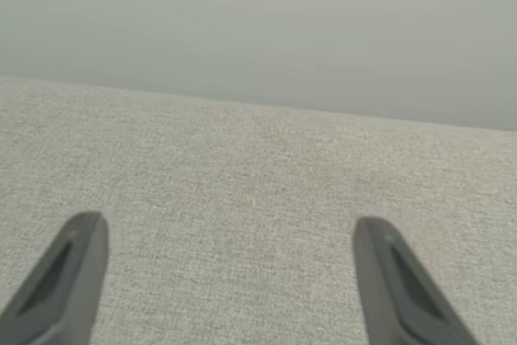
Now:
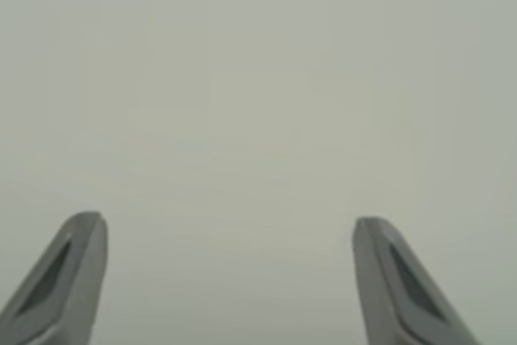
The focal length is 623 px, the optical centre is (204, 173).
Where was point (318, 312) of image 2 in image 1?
[505, 107]
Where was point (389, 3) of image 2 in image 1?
out of view
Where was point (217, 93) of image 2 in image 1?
out of view
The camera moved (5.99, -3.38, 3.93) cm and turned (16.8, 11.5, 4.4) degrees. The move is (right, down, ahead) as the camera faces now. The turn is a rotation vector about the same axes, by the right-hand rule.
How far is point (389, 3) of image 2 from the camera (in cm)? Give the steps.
In image 1: out of view, so can't triangulate
Depth ≈ 53.2 cm
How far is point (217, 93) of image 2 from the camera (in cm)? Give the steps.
In image 1: out of view, so can't triangulate
Depth ≈ 56.0 cm
